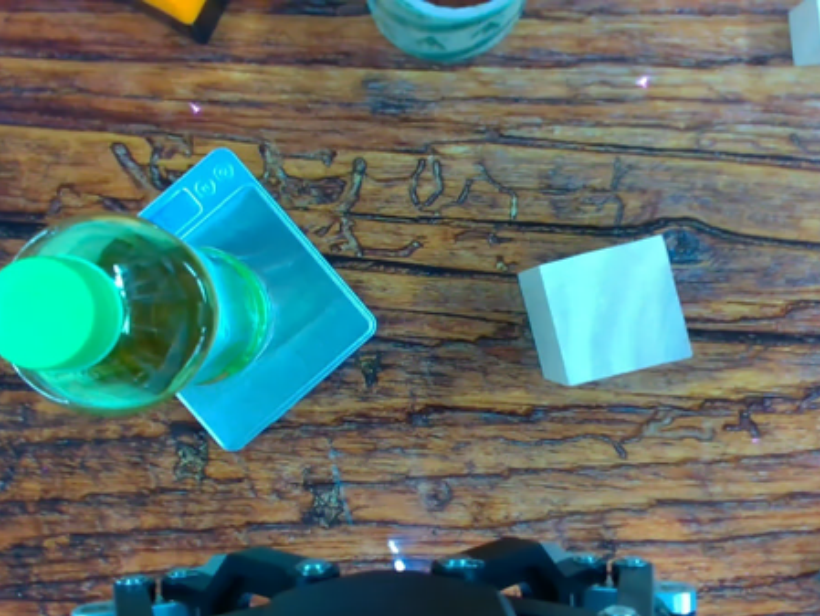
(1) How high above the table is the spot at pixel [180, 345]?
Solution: Around 17.7 cm
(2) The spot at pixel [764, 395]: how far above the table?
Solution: Around 0.0 cm
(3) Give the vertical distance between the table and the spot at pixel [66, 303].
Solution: Around 22.6 cm
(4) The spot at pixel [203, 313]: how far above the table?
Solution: Around 17.1 cm
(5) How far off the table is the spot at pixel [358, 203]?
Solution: Around 0.0 cm
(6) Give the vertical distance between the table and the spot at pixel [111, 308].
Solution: Around 21.5 cm
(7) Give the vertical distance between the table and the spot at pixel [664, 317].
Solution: Around 6.3 cm
